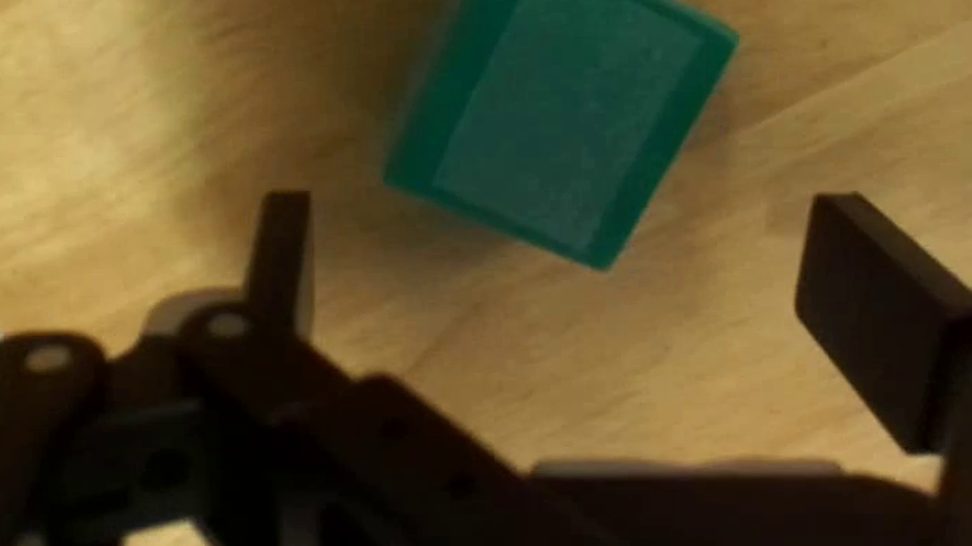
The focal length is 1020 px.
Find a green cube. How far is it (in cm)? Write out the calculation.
Location: (564, 102)
Opposite edges: (432, 44), (679, 151)
Apparent size = sqrt((679 - 432)**2 + (151 - 44)**2) = 269 px
Physical size ~ 3.8 cm
Distance from the camera = focal length * physical size / apparent size = 1020 * 3.8 / 269 = 14.4 cm
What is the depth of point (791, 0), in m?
0.17
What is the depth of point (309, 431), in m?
0.09
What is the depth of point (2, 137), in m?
0.17
